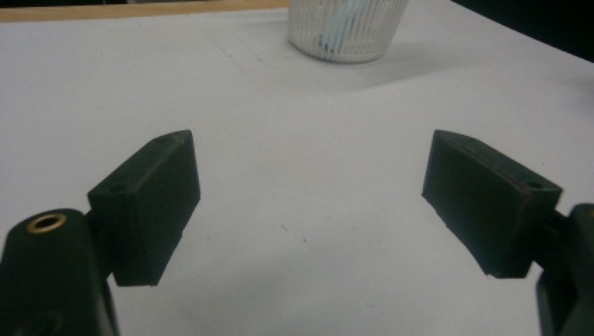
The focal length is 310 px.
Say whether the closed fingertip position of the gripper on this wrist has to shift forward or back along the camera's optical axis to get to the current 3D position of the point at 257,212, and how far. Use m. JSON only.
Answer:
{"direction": "forward", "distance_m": 0.074}

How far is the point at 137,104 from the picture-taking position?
0.772ft

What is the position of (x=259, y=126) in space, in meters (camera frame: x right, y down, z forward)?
(-0.030, -0.033, 0.240)

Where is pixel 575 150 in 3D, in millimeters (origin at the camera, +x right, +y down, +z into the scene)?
(268, -17, 291)

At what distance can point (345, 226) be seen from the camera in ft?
0.607

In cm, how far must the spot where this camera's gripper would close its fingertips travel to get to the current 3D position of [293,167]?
10.6

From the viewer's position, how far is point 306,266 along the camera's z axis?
0.162m

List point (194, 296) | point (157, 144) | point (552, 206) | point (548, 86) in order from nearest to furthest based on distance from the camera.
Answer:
point (552, 206) < point (157, 144) < point (194, 296) < point (548, 86)

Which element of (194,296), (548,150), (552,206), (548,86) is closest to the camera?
(552,206)

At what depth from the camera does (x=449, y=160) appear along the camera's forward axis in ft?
0.299

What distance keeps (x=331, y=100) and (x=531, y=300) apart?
20.6 centimetres

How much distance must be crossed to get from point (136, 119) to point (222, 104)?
0.066 metres

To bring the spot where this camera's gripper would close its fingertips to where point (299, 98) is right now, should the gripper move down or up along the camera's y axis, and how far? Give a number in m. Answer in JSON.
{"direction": "up", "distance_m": 0.059}

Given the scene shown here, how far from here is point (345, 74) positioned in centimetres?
32.5

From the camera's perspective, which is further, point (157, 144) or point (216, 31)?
point (216, 31)

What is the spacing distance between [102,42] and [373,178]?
28.6cm

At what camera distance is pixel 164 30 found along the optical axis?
0.333 meters

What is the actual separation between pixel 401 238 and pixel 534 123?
24.6cm

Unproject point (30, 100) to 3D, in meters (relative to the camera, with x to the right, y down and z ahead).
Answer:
(-0.194, -0.049, 0.219)

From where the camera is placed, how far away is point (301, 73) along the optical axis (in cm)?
31.3

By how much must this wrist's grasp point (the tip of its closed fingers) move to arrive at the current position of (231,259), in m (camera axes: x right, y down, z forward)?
(-0.039, 0.052, 0.051)

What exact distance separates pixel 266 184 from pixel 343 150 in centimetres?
7.1

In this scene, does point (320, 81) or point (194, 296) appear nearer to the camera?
point (194, 296)

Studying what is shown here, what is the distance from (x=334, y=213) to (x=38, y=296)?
0.156 meters

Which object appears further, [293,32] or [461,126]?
[293,32]

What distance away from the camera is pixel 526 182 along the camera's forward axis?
0.232 ft

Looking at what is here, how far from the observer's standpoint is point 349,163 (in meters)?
0.226
